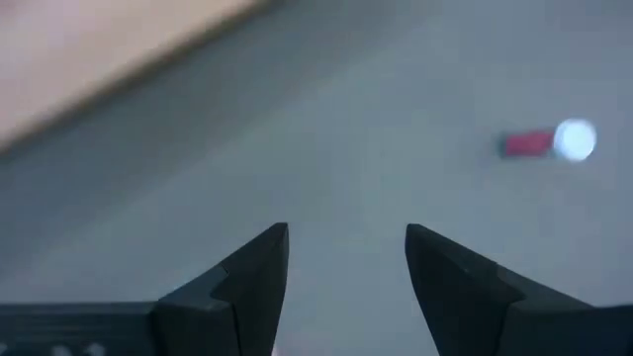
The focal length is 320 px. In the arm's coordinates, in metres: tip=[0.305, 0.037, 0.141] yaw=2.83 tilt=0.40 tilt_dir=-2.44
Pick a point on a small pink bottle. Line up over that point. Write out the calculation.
Small pink bottle: at (546, 141)
Going straight down, the gripper lands at: (291, 203)
Gap right in the image ≈ 0.181 m
Gap up in the image ≈ 0.047 m
Image right, in the arm's axes = (cos(yaw), sin(yaw)) = (cos(2.83), sin(2.83)) = (-0.952, 0.307)
Image up, in the arm's axes = (-sin(yaw), cos(yaw)) = (-0.307, -0.952)
Move = gap right × image right + gap up × image up = 0.181 × (-0.952, 0.307) + 0.047 × (-0.307, -0.952) = (-0.187, 0.011) m
Target = tip + move = (0.305, 0.037) + (-0.187, 0.011) = (0.118, 0.048) m
Length of the move = √((-0.187)² + 0.011²) = 0.187 m
Lined up before the move (within 0.02 m)? 0.187 ≥ 0.02, so no
